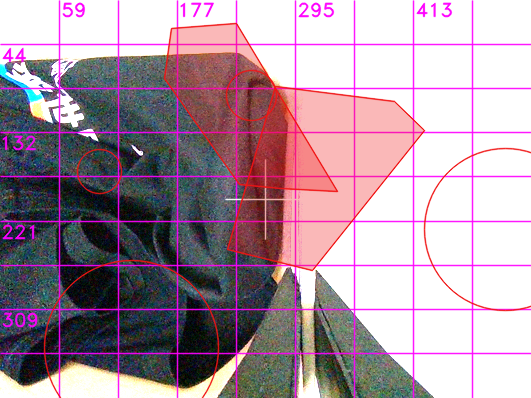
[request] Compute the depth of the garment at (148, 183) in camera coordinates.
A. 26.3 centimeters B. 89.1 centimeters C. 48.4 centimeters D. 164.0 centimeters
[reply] A. 26.3 centimeters
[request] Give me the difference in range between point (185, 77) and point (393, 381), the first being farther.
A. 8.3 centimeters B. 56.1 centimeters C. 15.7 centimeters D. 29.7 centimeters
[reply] C. 15.7 centimeters
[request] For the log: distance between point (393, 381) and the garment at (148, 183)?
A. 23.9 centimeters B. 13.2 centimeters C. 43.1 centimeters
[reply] A. 23.9 centimeters
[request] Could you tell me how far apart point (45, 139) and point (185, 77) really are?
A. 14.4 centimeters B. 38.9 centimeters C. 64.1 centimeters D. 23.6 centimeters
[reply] A. 14.4 centimeters
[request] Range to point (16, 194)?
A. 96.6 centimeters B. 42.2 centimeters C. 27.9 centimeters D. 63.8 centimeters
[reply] C. 27.9 centimeters
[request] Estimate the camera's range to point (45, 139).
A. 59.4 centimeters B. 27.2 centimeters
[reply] B. 27.2 centimeters
